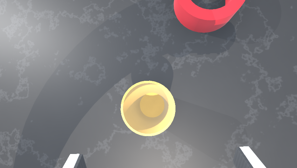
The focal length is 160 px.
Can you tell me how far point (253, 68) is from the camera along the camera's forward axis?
0.280m

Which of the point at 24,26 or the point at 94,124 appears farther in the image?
the point at 24,26

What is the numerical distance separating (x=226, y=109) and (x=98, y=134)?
23.1 centimetres

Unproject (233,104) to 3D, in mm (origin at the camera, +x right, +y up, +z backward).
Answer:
(147, -35, -279)

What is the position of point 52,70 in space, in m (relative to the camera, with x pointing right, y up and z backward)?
(-0.188, 0.026, -0.316)

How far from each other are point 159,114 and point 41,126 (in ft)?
0.746

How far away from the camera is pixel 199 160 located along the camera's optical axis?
0.277 meters

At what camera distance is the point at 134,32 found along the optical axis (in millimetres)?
306

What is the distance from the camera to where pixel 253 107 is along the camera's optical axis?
10.84 inches

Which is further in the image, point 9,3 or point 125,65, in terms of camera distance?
point 9,3

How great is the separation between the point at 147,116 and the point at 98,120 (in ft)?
0.302

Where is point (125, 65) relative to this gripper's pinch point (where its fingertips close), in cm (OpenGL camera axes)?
(-5.0, 8.4, -19.3)

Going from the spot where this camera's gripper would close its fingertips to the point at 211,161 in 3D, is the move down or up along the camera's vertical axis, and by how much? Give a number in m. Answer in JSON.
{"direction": "down", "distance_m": 0.082}

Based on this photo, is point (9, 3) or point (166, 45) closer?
point (166, 45)

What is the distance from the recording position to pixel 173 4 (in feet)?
0.994

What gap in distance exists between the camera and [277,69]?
27.6 cm

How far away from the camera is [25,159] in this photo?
307 mm

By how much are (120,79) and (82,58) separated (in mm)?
86

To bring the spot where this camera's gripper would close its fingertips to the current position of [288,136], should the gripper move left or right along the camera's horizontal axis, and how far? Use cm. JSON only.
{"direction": "right", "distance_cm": 22.3}

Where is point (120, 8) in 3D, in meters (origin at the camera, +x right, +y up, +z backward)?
(-0.055, 0.146, -0.312)

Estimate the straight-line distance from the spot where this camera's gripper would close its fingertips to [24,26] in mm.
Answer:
379

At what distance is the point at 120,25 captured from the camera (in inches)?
12.19

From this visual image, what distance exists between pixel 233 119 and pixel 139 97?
0.165 meters

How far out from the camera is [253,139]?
10.68 inches

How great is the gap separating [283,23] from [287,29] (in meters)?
0.012
